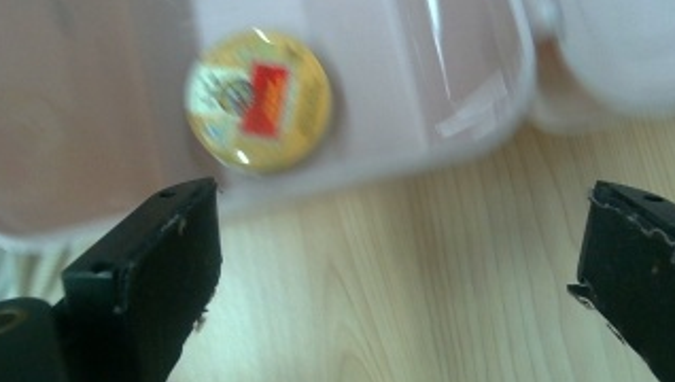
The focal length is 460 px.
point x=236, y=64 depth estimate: 23.8cm
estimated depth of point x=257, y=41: 23.8cm
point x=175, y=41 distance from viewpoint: 25.8cm
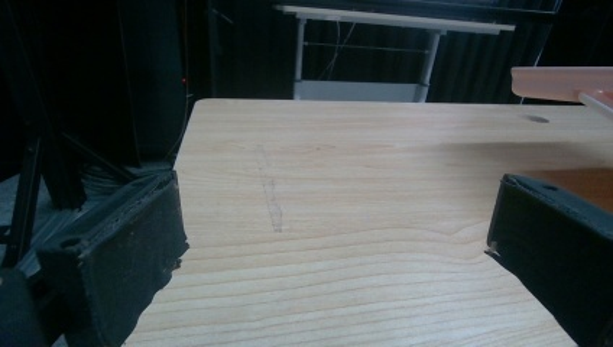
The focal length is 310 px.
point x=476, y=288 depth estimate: 20.6cm
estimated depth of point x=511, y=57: 156.1cm
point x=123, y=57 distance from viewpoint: 113.9cm
